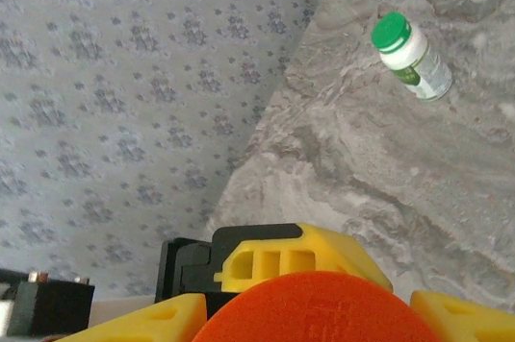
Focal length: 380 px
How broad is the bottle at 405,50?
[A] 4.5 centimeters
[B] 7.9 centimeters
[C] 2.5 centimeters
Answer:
[A]
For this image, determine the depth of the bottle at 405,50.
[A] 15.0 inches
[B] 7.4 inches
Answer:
[A]
